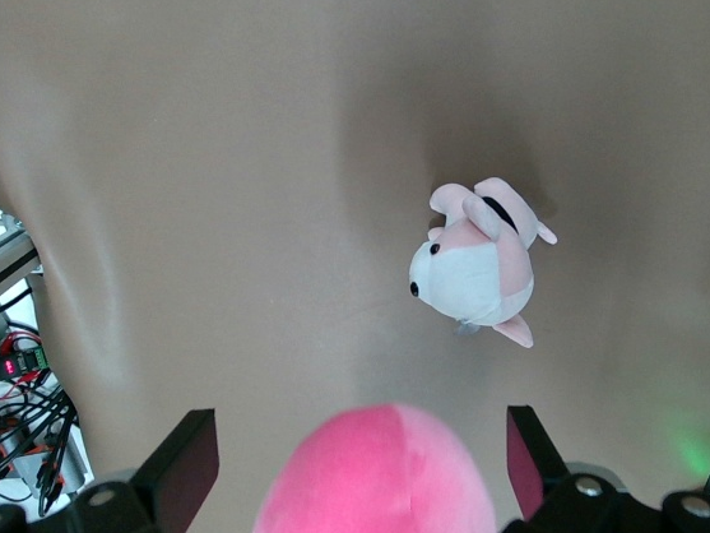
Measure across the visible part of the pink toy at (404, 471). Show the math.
Physical span ~ 9.4 cm
Opposite edges: (282, 471), (477, 471)
Span in the image = 477 - 282 = 195 px
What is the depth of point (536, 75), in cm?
50.7
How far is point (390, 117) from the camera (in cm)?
52.5
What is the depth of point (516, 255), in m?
0.44
